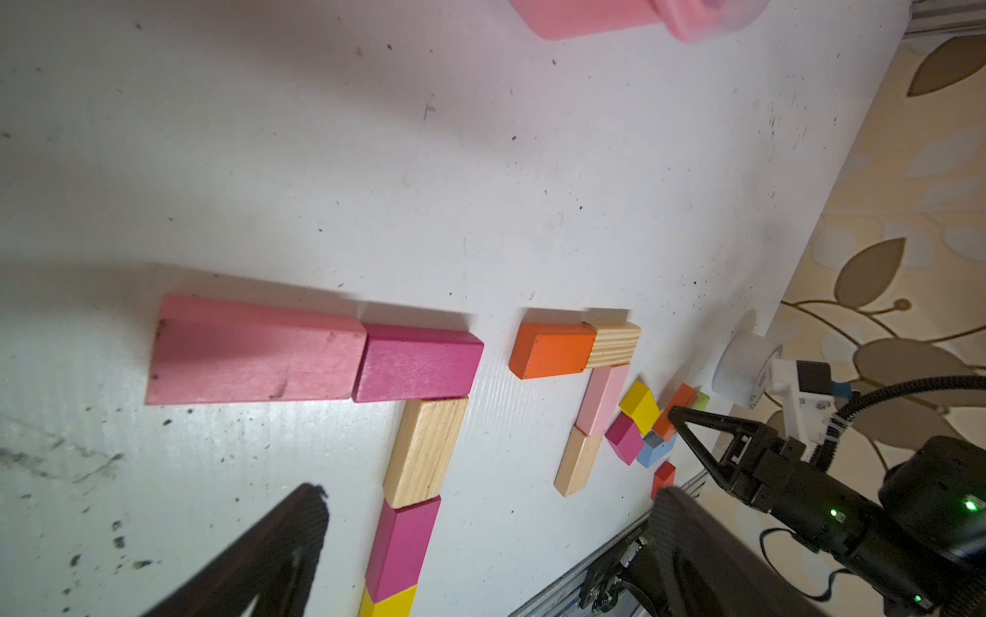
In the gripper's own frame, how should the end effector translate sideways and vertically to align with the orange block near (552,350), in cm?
3.8 centimeters right / 2.9 centimeters down
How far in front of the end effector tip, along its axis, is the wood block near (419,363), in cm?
6.5 centimeters
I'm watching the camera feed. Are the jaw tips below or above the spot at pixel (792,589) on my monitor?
above
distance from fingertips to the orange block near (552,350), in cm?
12.5 centimeters
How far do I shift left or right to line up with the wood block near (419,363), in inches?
1.3 inches left
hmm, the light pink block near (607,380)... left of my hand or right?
right
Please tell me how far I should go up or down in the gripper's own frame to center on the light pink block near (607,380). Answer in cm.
8.1 centimeters down
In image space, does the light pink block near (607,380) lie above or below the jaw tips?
above
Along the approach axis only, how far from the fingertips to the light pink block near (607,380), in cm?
15.4 centimeters
